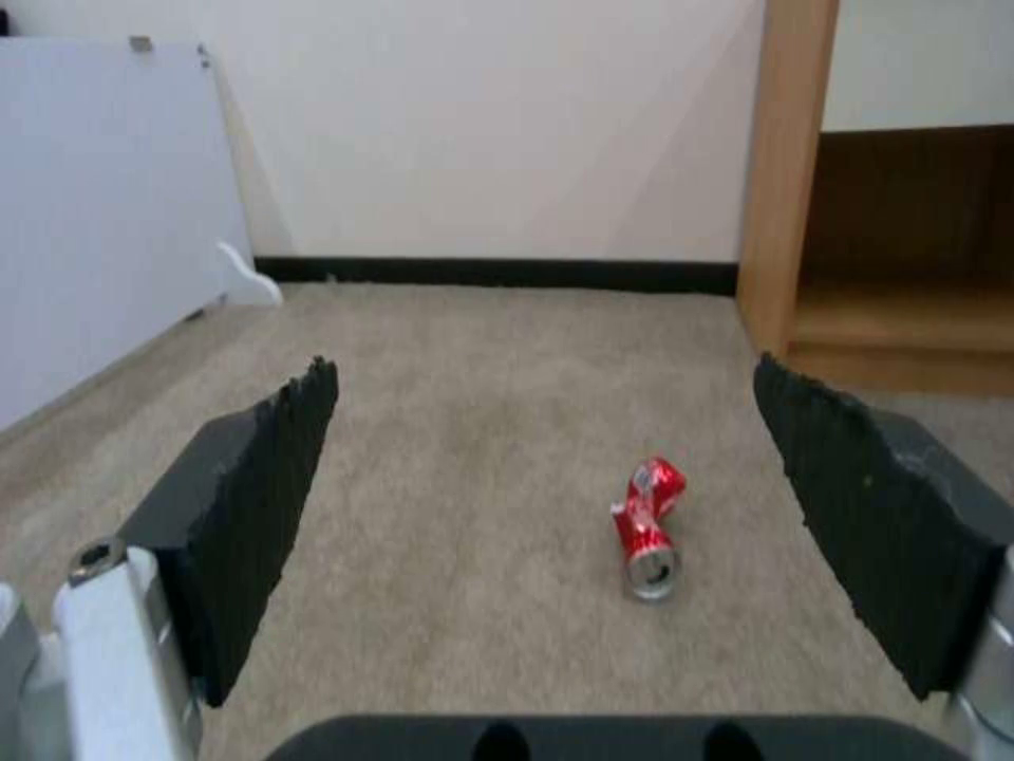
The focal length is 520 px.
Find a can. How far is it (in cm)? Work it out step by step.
Position in the image: (650, 553)
Edges: (625, 552), (670, 541)
Size in the image = sqrt((670 - 625)^2 + (552 - 541)^2) = 46 px
Real size ≈ 4.2 cm
Depth = focal length * real size / size in the image = 520 * 4.2 / 46 = 47.5 cm
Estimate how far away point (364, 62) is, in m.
1.05
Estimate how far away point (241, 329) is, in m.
1.06
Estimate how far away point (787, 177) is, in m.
0.73
